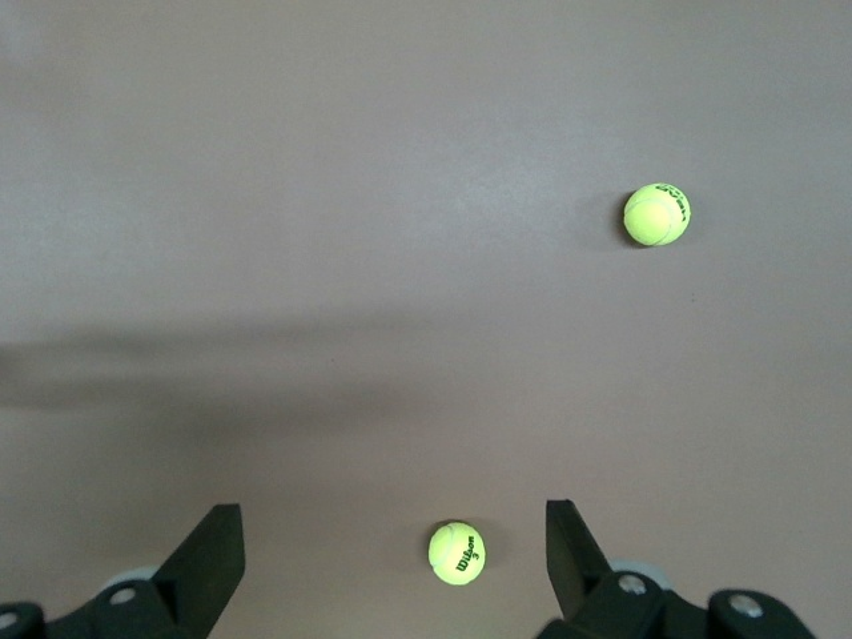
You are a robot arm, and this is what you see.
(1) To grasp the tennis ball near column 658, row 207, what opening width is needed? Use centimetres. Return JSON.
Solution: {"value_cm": 6.5}
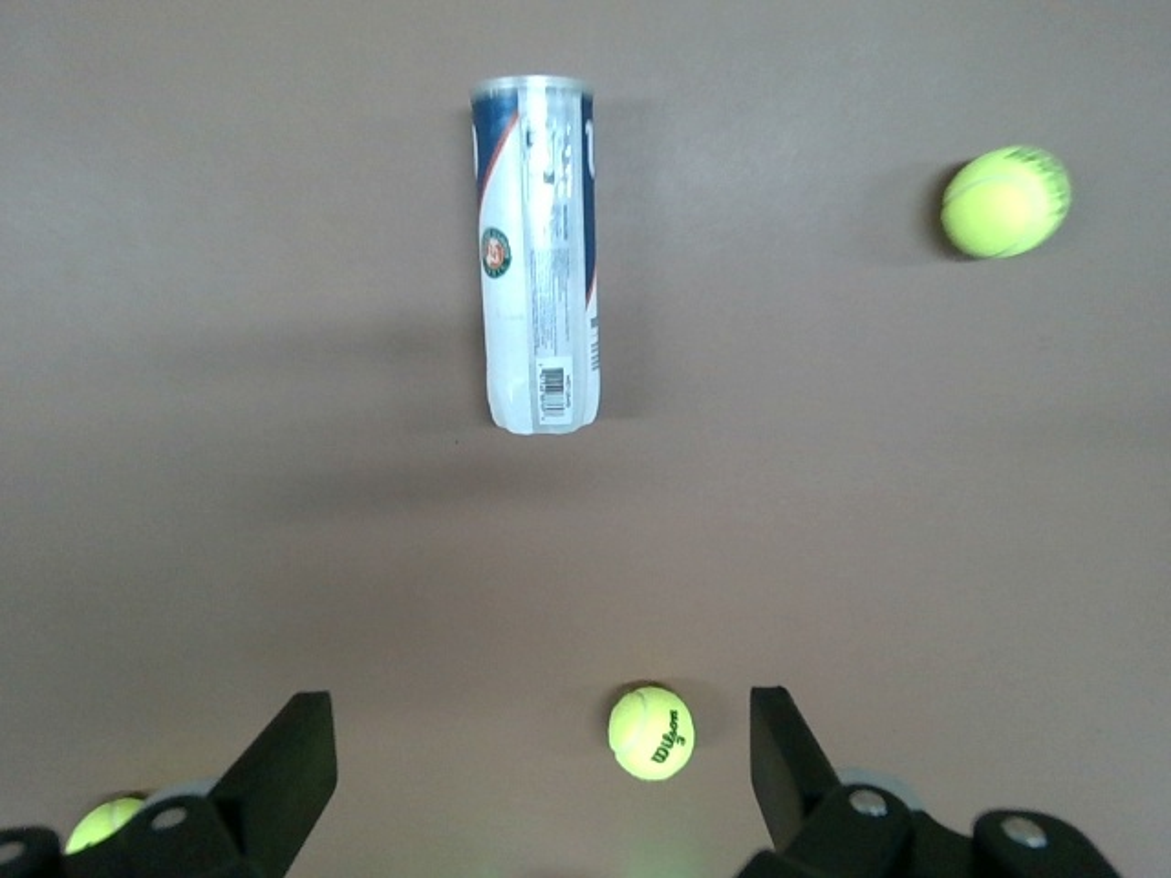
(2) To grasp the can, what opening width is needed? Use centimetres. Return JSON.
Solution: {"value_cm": 7.2}
